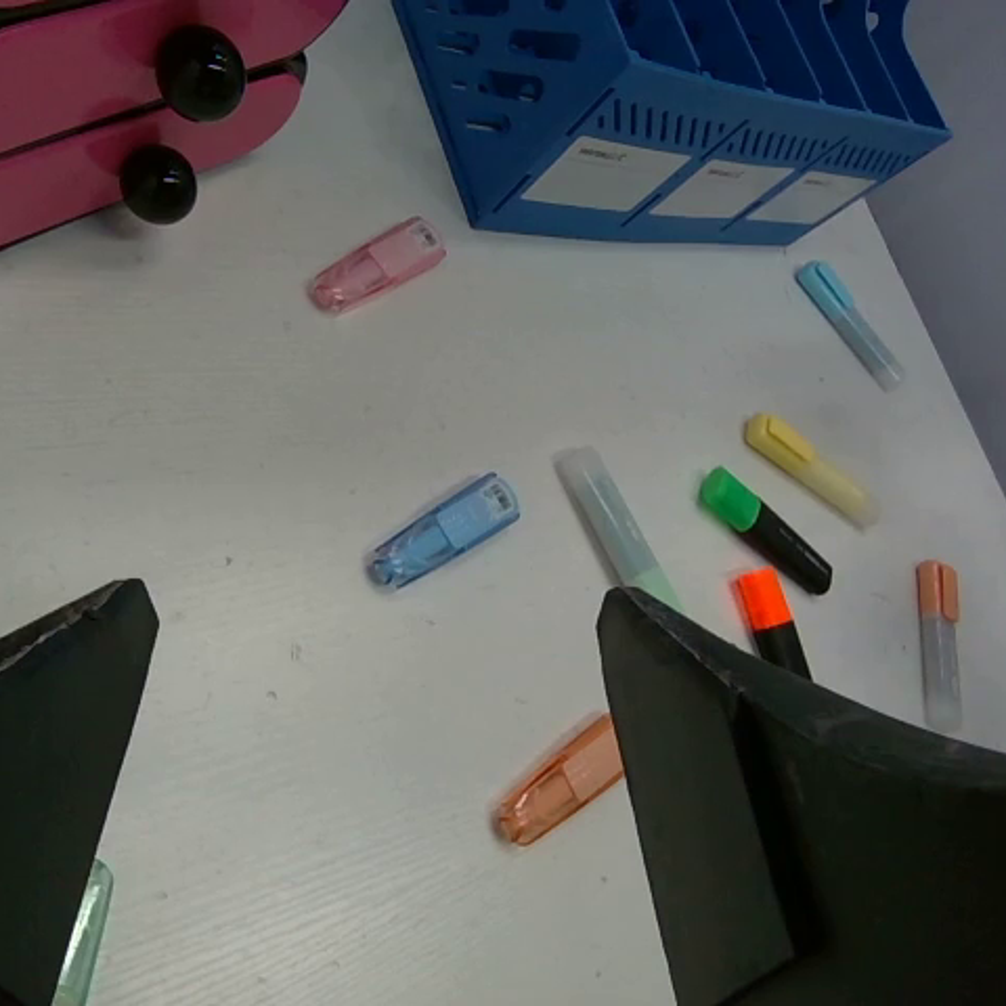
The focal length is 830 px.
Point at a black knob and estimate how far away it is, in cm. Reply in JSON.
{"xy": [200, 68], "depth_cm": 27.4}
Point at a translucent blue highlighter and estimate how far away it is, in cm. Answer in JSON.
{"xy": [455, 525], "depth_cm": 37.5}
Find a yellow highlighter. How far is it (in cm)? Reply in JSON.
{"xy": [768, 434], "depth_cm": 51.5}
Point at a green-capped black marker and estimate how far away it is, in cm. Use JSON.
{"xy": [726, 497], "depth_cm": 47.4}
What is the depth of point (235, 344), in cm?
36.5
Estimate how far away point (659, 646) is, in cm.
11.6
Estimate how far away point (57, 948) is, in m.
0.112
